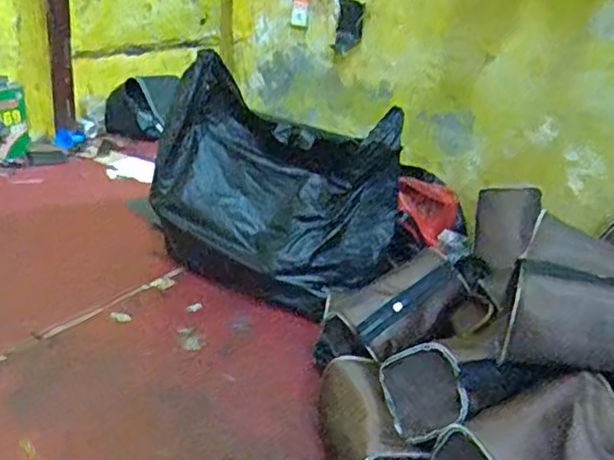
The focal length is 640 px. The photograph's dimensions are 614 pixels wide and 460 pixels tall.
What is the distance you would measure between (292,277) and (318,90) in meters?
0.760

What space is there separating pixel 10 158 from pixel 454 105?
1777mm

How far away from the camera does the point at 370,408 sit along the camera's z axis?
97.9 centimetres

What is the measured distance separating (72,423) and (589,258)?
2.916 ft

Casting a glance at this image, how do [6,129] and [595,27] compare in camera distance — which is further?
[6,129]

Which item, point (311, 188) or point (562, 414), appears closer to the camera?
point (562, 414)

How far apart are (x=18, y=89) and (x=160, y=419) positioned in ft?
5.961

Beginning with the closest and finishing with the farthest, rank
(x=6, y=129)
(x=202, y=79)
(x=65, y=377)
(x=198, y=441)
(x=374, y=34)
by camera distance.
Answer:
(x=198, y=441), (x=65, y=377), (x=202, y=79), (x=374, y=34), (x=6, y=129)

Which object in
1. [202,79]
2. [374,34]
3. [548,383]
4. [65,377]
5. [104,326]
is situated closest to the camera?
[548,383]

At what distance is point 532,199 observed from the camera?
157.5 centimetres

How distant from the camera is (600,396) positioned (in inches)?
33.31

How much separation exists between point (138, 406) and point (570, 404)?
701mm

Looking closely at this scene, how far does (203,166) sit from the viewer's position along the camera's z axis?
5.152 feet

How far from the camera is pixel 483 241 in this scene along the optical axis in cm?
183.3

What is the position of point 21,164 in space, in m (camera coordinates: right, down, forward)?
(-1.088, -0.250, 2.449)

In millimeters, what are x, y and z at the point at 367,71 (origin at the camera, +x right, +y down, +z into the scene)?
(176, -460, 1858)

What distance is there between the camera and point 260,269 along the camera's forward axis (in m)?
1.503

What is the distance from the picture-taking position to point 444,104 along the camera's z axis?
1.693 m

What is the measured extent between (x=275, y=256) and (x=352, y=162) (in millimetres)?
275

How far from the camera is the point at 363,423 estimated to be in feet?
3.205

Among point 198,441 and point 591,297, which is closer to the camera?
point 591,297

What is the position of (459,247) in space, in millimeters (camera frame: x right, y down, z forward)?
(384, 44, 1618)

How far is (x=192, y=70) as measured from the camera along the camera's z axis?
1.641 metres
